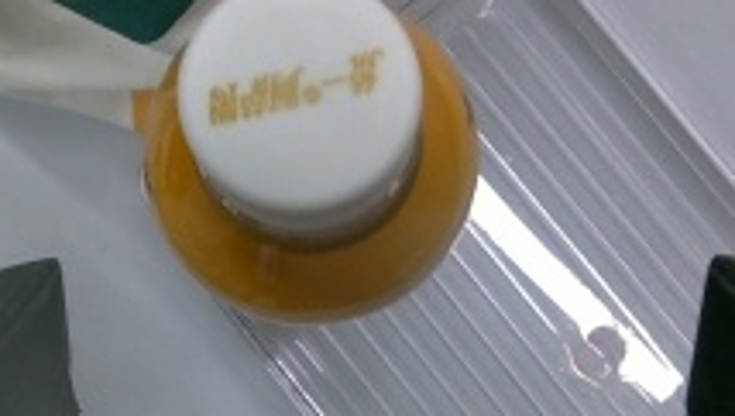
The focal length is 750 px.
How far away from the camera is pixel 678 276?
0.859ft

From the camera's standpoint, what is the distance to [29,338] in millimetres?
79

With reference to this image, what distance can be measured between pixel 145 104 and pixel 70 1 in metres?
0.082

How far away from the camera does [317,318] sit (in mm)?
128

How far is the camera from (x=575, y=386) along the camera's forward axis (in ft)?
0.838

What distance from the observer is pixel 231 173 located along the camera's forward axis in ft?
0.286

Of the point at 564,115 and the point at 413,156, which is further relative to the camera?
the point at 564,115

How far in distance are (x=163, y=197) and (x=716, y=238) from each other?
20.9 centimetres

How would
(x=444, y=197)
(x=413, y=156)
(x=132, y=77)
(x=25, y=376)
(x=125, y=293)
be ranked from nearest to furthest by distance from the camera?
(x=25, y=376) < (x=413, y=156) < (x=444, y=197) < (x=132, y=77) < (x=125, y=293)

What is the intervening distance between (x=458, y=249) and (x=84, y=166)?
133 millimetres

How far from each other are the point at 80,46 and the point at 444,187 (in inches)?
4.75

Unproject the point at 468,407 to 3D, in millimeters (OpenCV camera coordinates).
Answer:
(34, 68, 253)

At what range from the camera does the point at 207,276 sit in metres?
0.126

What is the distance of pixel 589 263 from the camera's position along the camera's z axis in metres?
0.260

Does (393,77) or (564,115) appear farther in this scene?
(564,115)

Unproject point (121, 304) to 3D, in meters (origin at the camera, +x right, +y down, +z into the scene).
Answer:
(-0.085, 0.033, 0.252)

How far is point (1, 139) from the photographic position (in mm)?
256

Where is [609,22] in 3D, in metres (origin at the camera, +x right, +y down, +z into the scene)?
(0.083, -0.064, 0.270)

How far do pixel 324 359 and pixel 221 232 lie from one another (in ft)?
0.473

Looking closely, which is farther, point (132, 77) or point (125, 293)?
point (125, 293)

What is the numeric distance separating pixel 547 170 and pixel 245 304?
16.1cm

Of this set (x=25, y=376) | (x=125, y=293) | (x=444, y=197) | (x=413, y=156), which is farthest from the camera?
(x=125, y=293)

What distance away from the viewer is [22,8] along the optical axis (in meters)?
0.196
